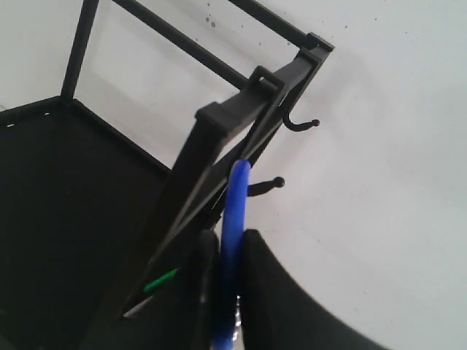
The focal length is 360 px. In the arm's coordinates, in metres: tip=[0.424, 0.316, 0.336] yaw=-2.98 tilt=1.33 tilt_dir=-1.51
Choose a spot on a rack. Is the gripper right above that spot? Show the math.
Rack: at (95, 211)
Where the gripper would land: below the picture
Gap right in the picture ≈ -0.057 m
Gap up in the picture ≈ 0.165 m
Picture right, in the arm's axes = (cos(yaw), sin(yaw)) = (cos(-2.98), sin(-2.98)) = (-0.987, -0.161)
Picture up, in the arm's axes = (-sin(yaw), cos(yaw)) = (0.161, -0.987)
Move = gap right · picture right + gap up · picture up = -0.057 · (-0.987, -0.161) + 0.165 · (0.161, -0.987) = (0.083, -0.154) m
New position = tip + move = (0.424, 0.316) + (0.083, -0.154) = (0.507, 0.162) m
Distance to move = √(0.083² + (-0.154)²) = 0.175 m
Lined up (within 0.02 m)? 0.175 ≥ 0.02, so no
